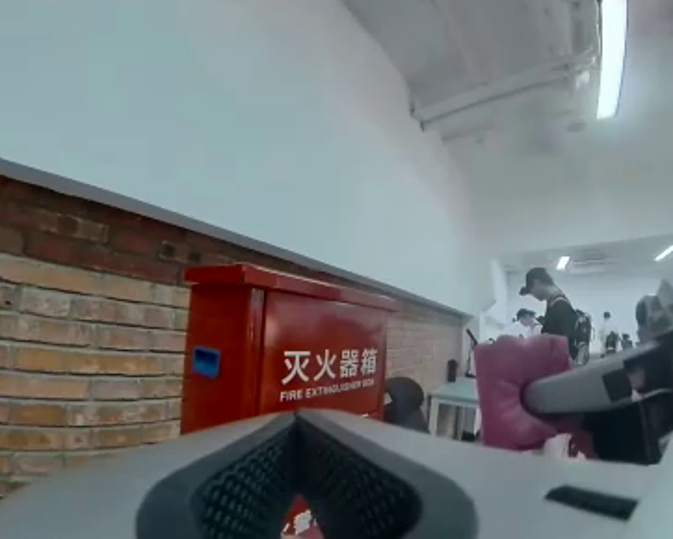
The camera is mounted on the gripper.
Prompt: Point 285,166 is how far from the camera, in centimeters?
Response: 82.6 centimeters

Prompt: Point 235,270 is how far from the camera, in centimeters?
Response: 31.5 centimeters

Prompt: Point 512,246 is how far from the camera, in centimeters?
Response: 307.1 centimeters

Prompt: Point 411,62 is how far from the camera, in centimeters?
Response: 183.6 centimeters

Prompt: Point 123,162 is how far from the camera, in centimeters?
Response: 44.2 centimeters

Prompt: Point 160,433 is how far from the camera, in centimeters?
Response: 56.0 centimeters

